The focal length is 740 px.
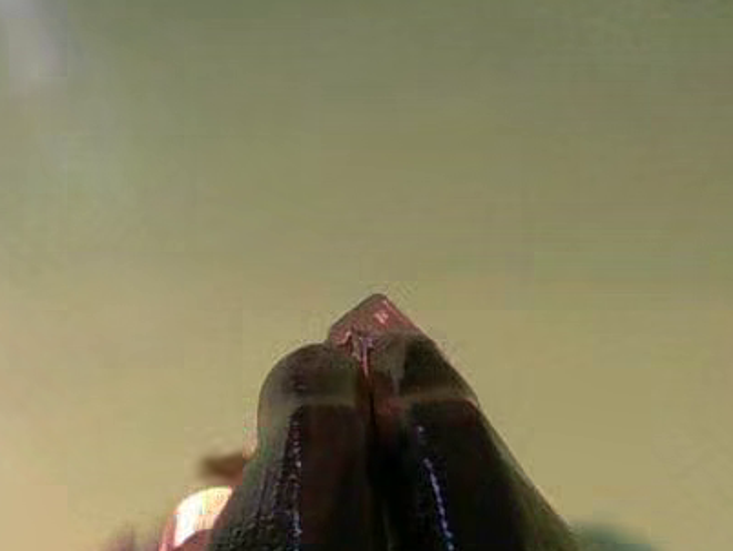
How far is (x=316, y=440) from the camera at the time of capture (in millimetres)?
71

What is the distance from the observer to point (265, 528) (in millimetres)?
63

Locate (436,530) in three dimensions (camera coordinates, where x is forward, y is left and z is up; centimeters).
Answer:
(6.4, -0.6, -2.2)

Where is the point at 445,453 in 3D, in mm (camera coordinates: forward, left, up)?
(70, -7, -17)

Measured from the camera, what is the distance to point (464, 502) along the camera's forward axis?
6.5cm

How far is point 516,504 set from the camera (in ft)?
0.219

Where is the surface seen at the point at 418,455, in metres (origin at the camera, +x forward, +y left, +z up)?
(0.071, -0.005, -0.017)

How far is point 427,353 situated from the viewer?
0.091 metres

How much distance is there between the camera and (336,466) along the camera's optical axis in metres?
0.069

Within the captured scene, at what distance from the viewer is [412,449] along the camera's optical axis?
72 mm

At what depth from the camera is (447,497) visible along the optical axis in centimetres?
6.6

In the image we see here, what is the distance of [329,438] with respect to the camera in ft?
0.235
